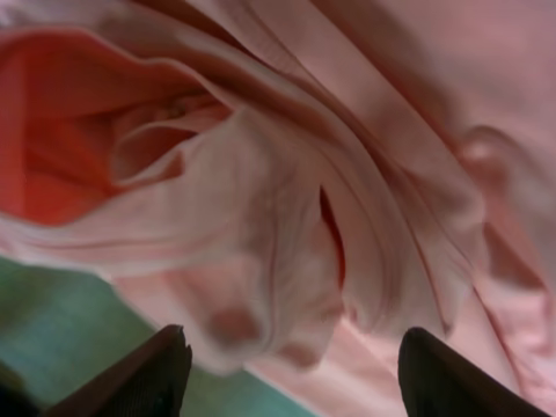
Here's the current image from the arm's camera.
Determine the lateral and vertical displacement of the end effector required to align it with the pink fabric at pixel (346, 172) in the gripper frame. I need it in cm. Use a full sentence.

In the gripper frame, pointing the fingers straight at the pink fabric at pixel (346, 172) calls for a shift of 2 cm right and 3 cm up.

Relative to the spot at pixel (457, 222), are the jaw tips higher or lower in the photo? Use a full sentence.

The jaw tips are lower in the photo.

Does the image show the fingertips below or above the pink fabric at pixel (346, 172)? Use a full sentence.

In the image, the fingertips are below the pink fabric at pixel (346, 172).

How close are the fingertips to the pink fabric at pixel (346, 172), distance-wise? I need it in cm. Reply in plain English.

Straight-line range from the fingertips to the pink fabric at pixel (346, 172): 5 cm.

